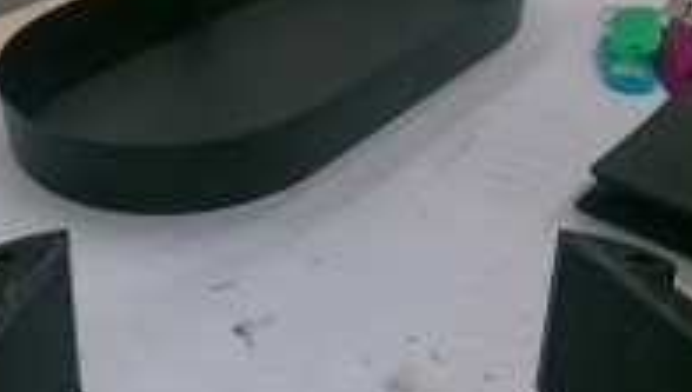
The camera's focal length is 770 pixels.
Along the camera's viewing axis, the point at [203, 61] is 37.8 cm out.
Measured from the camera, the point at [245, 75] is 36.8 cm away.
The estimated depth of the point at [238, 206] from the camera is 28.5 cm.
Seen from the camera, the point at [104, 203] lies at a depth of 27.9 cm.
The depth of the point at [407, 383] is 22.0 cm.
The depth at the point at [132, 220] is 27.7 cm.
